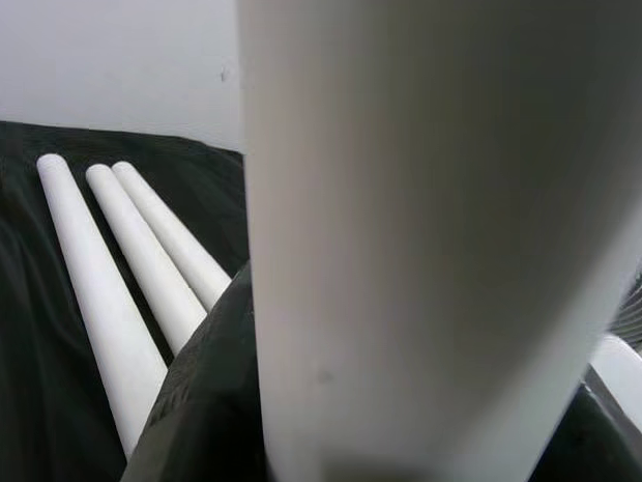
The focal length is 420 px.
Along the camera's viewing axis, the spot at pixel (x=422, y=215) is 1.9 inches out.
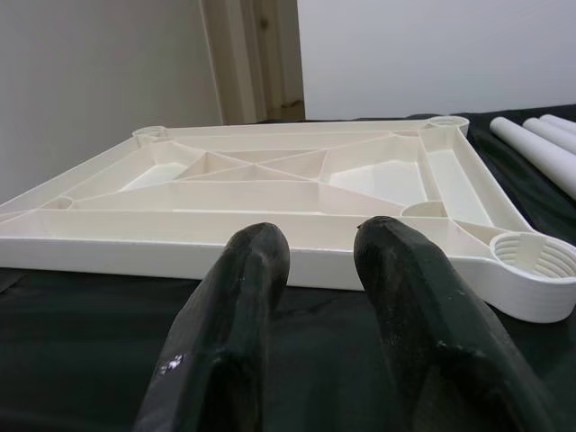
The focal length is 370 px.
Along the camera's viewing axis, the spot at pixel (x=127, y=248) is 9.7 inches out.
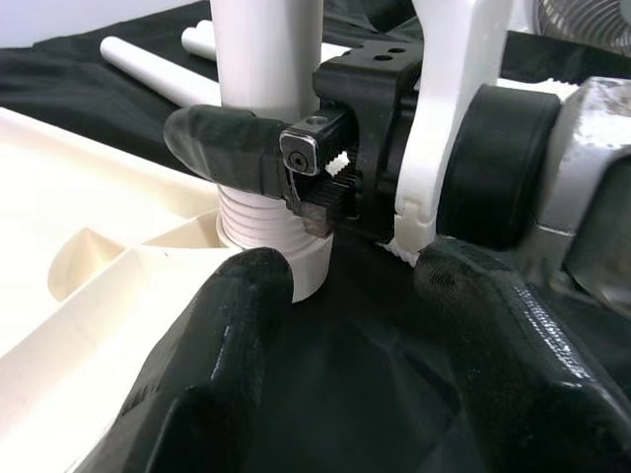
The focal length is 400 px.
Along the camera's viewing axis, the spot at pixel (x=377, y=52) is 4.5 inches out.
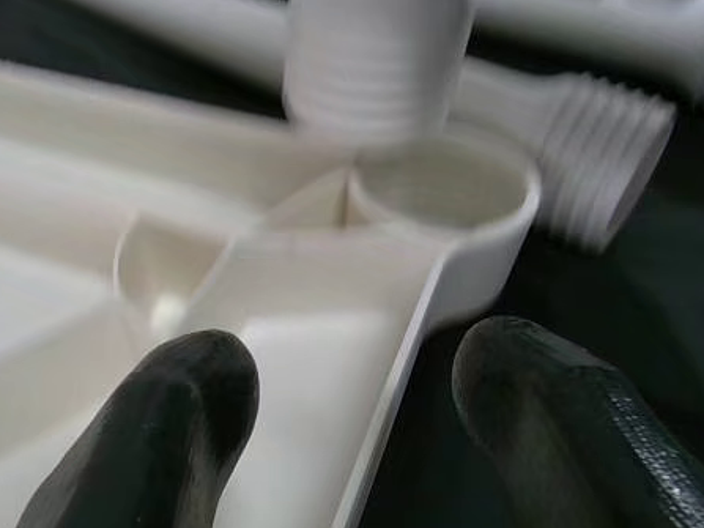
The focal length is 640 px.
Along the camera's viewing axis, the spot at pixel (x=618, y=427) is 2.7 inches out.
